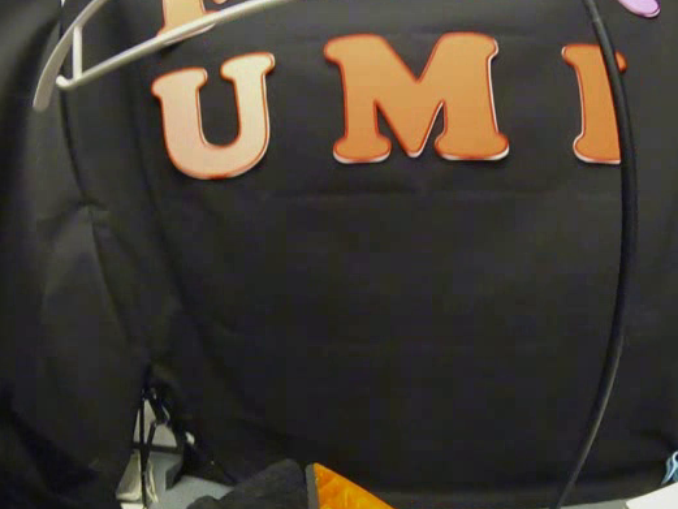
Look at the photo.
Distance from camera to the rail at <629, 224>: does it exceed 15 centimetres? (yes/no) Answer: Yes
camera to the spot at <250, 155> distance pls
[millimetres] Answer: 852 millimetres
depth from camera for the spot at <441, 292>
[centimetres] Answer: 82.1 centimetres
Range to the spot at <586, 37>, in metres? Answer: 0.702 metres
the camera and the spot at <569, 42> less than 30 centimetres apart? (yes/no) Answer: No
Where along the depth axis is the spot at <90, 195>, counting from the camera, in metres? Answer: 0.886 metres
